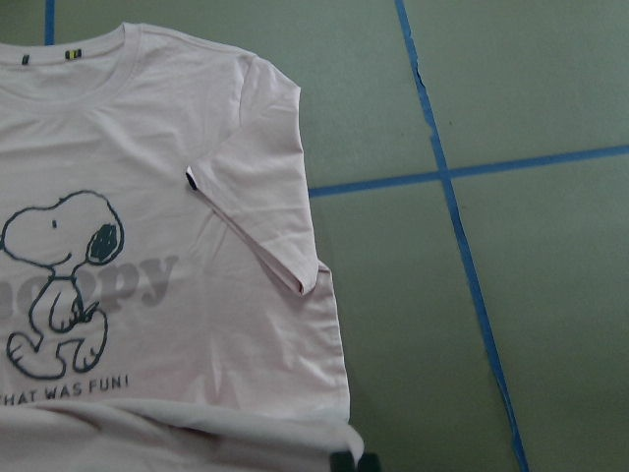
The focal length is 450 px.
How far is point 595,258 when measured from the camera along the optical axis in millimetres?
443

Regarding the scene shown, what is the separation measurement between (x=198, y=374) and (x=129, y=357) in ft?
0.198

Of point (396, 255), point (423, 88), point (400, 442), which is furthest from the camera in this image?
point (423, 88)

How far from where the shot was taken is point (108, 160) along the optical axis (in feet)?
1.441

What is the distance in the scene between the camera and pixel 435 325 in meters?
0.415

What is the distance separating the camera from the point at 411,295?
1.386 feet

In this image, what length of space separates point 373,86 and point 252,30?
0.497ft

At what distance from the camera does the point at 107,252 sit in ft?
1.349

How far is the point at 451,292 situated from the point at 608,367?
15.4 cm

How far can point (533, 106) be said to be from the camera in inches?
19.51

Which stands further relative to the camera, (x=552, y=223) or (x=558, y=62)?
(x=558, y=62)

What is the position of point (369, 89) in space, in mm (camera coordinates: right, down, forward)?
(58, -157, 492)

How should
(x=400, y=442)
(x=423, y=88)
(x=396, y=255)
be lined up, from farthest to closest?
(x=423, y=88) > (x=396, y=255) > (x=400, y=442)

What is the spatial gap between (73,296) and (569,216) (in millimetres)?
476

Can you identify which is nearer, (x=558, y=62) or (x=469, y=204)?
(x=469, y=204)

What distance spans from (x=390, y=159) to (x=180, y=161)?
8.27 inches

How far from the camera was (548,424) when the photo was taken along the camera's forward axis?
1.285 feet

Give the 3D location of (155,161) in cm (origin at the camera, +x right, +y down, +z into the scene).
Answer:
(-15.5, -7.1, 44.1)

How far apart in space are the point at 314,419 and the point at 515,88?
404 mm

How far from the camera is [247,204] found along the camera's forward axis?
42.7cm

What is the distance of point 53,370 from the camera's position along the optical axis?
1.237ft

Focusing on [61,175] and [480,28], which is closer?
[61,175]

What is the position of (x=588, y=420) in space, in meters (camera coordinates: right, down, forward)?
(0.237, 0.162, 0.394)
